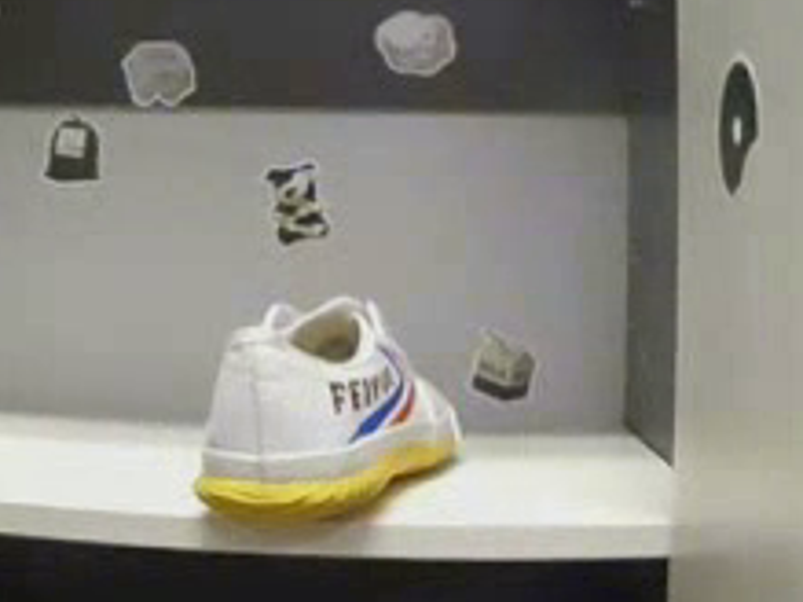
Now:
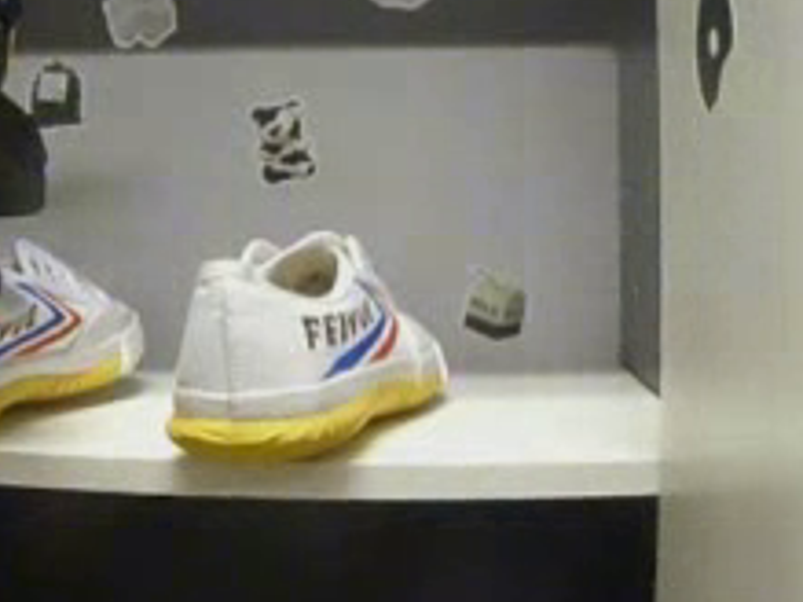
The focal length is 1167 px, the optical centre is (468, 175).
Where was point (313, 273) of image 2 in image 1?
[335, 338]
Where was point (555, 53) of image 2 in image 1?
[567, 122]
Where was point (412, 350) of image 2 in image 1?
[429, 414]
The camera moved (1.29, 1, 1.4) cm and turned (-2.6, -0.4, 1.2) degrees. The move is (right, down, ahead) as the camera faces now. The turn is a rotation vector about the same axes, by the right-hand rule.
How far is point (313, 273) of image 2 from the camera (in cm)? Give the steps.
In image 1: (335, 338)
Lens distortion: too large to triangulate
Depth: about 49.8 cm
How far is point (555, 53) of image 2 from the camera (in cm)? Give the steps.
In image 1: (567, 122)
Lens distortion: too large to triangulate
Depth: about 70.9 cm
